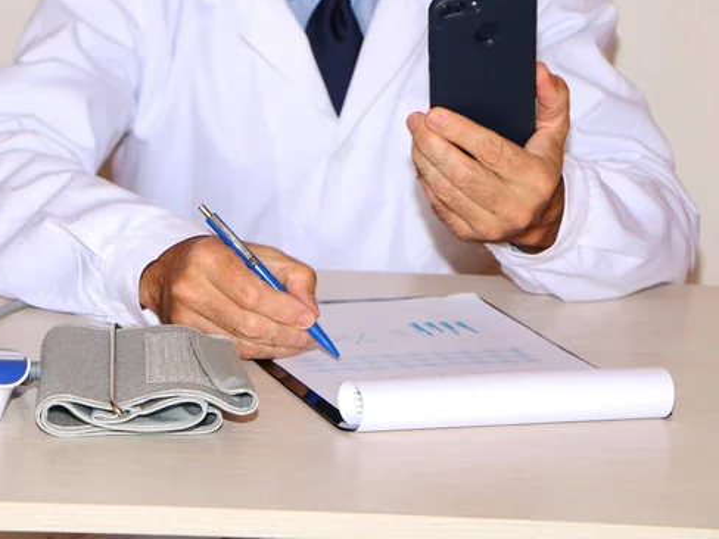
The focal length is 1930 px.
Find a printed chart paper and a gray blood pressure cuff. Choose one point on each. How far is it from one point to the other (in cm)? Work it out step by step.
Printed chart paper: pixel (464, 370), depth: about 126.3 cm
Gray blood pressure cuff: pixel (139, 380), depth: about 115.1 cm
Offset in the image plane: about 20.5 cm
Depth offset = 126.3 - 115.1 = 11.2 cm
Straight-line distance = sqrt(offset in the image plane^2 + depth offset^2) = sqrt(20.5^2 + 11.2^2) = 23.4 cm
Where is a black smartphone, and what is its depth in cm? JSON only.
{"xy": [486, 55], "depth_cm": 137.3}
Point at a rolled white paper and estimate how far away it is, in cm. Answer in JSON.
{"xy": [507, 398], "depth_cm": 118.0}
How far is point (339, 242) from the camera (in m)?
1.806
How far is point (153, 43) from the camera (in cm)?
178.6
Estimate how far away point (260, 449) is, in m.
1.139
